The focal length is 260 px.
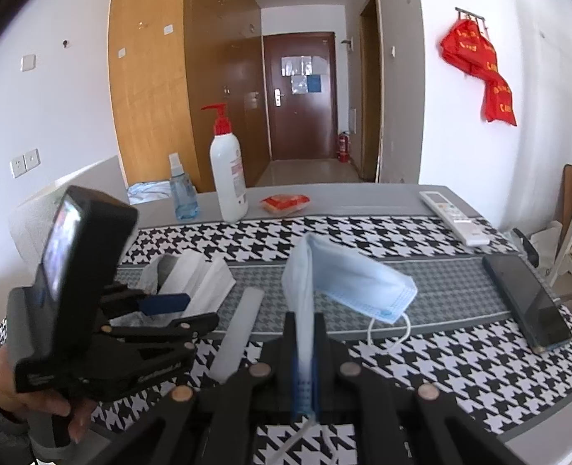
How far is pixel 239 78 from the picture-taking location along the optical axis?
2171 mm

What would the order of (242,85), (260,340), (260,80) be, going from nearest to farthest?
1. (260,340)
2. (242,85)
3. (260,80)

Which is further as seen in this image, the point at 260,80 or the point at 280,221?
the point at 260,80

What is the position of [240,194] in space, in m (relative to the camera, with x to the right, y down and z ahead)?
(-0.076, -0.064, 0.422)

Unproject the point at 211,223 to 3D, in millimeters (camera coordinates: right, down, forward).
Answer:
(-131, -17, 436)

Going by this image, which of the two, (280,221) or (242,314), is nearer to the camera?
(242,314)

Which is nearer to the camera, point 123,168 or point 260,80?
point 123,168

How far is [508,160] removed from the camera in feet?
3.514

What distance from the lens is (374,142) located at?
8.446 feet

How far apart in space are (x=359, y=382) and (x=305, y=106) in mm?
3903

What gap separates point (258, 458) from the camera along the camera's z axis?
0.120 m

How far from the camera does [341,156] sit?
11.686ft

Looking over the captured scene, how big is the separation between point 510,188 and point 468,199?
0.376 metres

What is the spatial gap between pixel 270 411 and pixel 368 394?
0.029 metres

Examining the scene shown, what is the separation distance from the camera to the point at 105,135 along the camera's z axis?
1.235 m

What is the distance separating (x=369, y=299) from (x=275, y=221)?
0.284m

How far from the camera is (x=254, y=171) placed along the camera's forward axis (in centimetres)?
289.7

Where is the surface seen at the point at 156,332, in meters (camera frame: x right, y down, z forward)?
(-0.088, 0.065, 0.145)

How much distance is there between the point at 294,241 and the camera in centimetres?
35.9

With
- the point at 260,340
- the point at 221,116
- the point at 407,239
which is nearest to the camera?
the point at 260,340

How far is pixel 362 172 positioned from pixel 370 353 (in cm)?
285.5

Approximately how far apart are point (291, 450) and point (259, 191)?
0.480m

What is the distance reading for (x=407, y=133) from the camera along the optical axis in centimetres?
132.9
